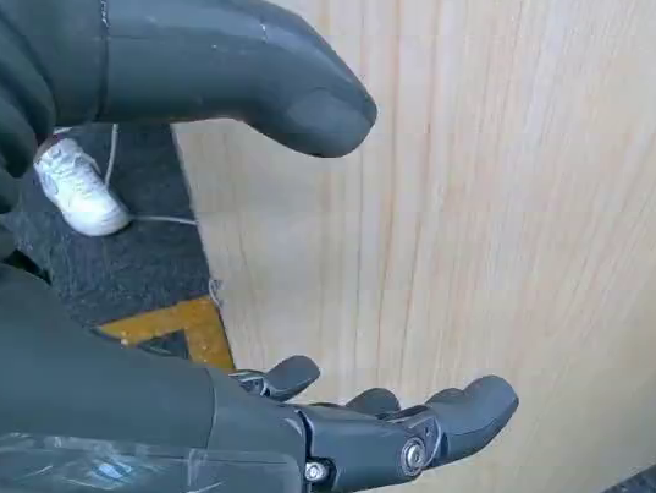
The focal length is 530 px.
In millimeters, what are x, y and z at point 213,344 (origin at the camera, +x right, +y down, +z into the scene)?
(-200, 173, 952)

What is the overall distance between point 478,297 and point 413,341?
0.04m

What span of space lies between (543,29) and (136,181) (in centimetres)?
119.5

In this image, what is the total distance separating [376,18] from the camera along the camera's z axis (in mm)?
159

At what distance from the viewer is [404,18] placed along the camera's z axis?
16.1 cm

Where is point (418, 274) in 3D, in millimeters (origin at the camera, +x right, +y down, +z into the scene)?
(42, 13, 242)

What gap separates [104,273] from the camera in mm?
1094

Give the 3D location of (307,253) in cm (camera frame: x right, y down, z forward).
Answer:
(-0.8, 0.3, 21.0)

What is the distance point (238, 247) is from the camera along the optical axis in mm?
196

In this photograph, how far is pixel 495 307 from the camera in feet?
0.93

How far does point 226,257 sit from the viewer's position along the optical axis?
0.20 metres

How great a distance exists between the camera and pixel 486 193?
22.4 cm

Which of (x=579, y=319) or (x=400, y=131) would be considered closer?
(x=400, y=131)

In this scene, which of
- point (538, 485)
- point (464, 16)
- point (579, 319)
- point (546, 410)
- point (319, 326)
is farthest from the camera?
point (538, 485)

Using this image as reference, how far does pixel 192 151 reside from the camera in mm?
166

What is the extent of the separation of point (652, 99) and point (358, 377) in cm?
19.4

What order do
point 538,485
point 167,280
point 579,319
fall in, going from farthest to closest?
point 167,280 → point 538,485 → point 579,319

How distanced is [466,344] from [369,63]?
186mm

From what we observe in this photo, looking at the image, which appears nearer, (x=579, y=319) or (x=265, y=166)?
(x=265, y=166)

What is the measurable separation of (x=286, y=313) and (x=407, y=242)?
6.0cm

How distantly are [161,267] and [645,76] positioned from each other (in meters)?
1.01

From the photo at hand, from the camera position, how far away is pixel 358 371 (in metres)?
0.28

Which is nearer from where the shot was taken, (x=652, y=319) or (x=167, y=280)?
(x=652, y=319)
